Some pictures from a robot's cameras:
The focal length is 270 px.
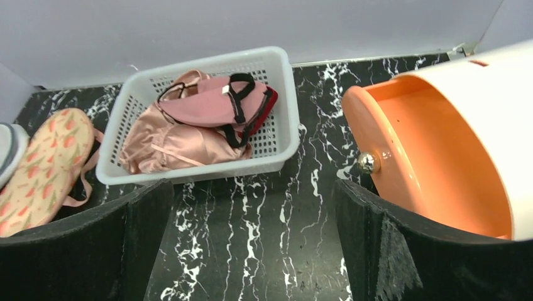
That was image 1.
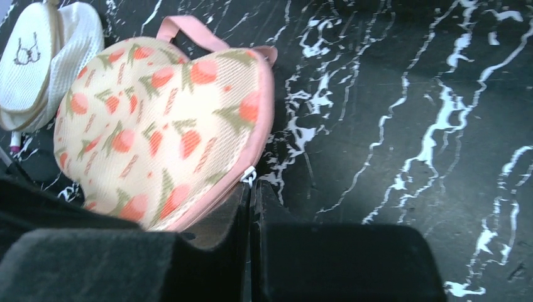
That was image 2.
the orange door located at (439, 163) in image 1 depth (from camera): 236 mm.
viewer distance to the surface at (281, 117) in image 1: 544 mm.
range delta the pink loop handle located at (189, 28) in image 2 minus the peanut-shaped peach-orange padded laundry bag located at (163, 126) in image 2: 109 mm.
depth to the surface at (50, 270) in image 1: 62 mm.
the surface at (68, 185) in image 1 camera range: 534 mm.
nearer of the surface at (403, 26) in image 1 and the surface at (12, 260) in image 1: The surface at (12, 260) in image 1.
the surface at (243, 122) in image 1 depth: 500 mm.
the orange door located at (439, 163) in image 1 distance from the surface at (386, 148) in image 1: 51 mm.
